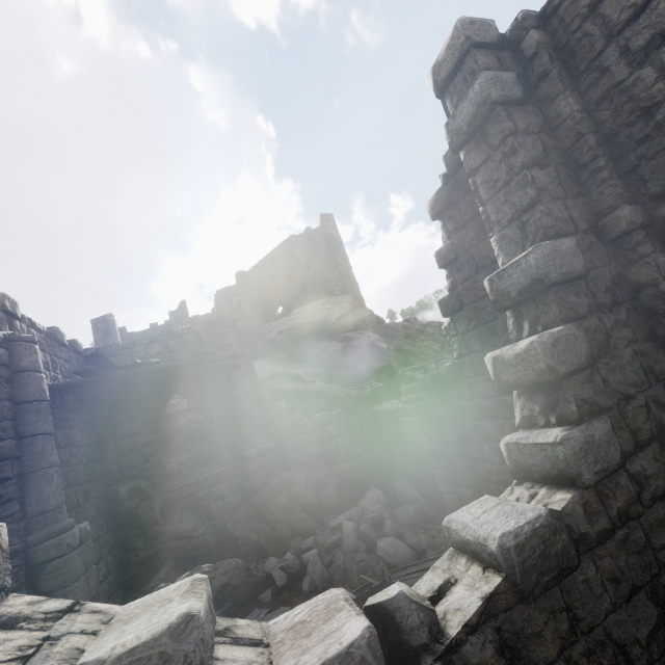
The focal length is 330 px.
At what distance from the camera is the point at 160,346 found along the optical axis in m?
11.6

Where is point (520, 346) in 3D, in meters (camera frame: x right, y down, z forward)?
(1.98, 0.15, 3.50)

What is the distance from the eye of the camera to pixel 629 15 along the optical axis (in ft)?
12.1

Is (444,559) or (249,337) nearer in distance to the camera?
(444,559)

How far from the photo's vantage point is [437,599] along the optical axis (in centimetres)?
278

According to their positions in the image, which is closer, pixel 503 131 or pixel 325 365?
pixel 503 131

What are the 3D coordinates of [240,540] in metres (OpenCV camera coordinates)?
(-2.86, 6.48, 10.34)

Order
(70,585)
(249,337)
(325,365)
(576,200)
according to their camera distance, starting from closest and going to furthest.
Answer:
(576,200) < (70,585) < (325,365) < (249,337)

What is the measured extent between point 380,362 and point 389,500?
8221 mm

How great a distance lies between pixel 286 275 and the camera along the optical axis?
2873cm

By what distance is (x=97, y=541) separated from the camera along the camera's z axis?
8359mm

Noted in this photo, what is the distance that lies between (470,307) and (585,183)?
2976mm

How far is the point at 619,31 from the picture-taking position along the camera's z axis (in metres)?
3.80

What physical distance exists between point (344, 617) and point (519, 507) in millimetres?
1818

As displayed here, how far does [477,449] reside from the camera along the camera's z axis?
24.9 feet

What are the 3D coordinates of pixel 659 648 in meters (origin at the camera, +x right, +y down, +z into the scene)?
(2.75, 2.67, 2.80)

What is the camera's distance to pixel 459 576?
2.87 m

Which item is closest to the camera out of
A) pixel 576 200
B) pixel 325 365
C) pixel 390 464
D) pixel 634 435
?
pixel 634 435

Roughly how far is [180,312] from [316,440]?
16.8 metres

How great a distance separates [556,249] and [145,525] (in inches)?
469

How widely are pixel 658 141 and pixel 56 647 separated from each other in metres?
6.79

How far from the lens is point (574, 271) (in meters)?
3.69

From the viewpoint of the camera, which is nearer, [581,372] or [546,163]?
[581,372]
